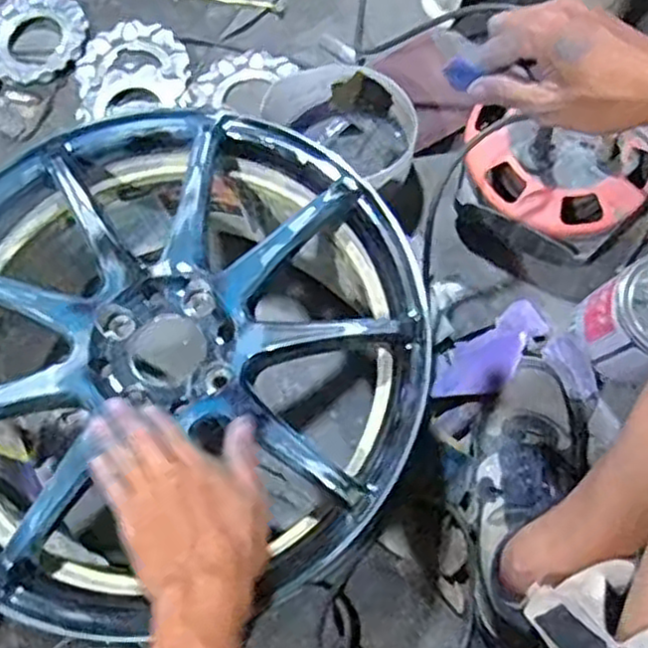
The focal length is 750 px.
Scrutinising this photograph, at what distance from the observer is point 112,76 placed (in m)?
0.895

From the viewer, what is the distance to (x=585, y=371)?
78.1 centimetres

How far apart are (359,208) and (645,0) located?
0.531 m

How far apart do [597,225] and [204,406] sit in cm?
43.7

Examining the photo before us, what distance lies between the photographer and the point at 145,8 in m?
0.954

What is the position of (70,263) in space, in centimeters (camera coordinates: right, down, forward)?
(-26.4, -6.3, 79.1)

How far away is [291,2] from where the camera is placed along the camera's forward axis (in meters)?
0.934

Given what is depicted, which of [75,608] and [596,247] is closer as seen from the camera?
[75,608]

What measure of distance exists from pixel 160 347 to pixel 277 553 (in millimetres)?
295

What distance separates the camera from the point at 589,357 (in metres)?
0.775

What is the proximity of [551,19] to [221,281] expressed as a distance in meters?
0.337

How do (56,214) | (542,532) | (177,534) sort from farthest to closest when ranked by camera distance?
(56,214)
(542,532)
(177,534)

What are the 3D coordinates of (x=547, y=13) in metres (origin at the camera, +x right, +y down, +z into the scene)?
(0.136, -0.189, 0.442)

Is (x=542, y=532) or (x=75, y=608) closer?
(x=75, y=608)

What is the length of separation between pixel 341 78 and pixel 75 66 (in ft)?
1.111

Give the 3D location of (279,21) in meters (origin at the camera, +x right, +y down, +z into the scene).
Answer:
(-0.056, -0.382, 0.931)

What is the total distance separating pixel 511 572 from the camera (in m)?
0.657

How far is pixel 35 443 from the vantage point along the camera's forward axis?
2.538 feet

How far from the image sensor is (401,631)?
0.714 metres

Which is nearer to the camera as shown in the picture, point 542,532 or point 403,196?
point 542,532

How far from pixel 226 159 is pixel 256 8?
13.43 inches

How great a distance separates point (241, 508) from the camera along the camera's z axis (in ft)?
1.706

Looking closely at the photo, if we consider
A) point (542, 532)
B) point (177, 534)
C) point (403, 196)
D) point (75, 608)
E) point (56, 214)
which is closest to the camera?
point (177, 534)
